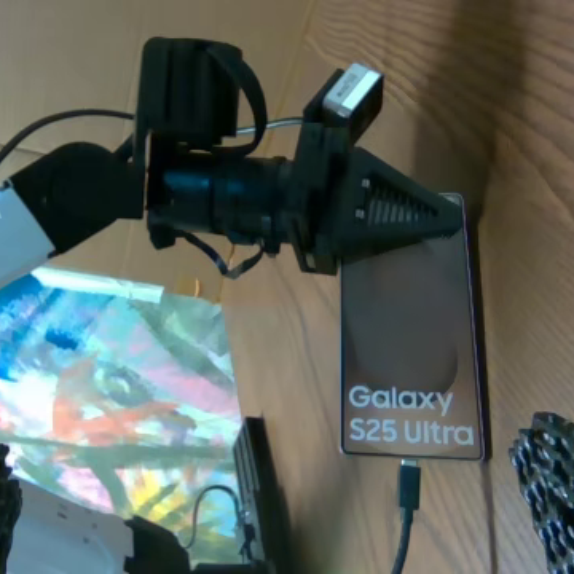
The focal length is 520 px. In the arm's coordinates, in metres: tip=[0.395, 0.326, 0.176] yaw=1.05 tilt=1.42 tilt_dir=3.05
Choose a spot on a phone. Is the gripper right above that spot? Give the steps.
Phone: pixel (415, 405)
Where the gripper would land: right of the image
Gap right in the image ≈ -0.130 m
Gap up in the image ≈ 0.101 m
Image right, in the arm's axes = (cos(yaw), sin(yaw)) = (cos(1.05), sin(1.05)) = (0.498, 0.867)
Image up, in the arm's axes = (-sin(yaw), cos(yaw)) = (-0.867, 0.498)
Move = gap right × image right + gap up × image up = -0.130 × (0.498, 0.867) + 0.101 × (-0.867, 0.498) = (-0.152, -0.062) m
Target = tip + move = (0.395, 0.326) + (-0.152, -0.062) = (0.243, 0.264) m
Length of the move = √((-0.152)² + (-0.062)²) = 0.164 m
Lined up (within 0.02 m)? 0.164 ≥ 0.02, so no
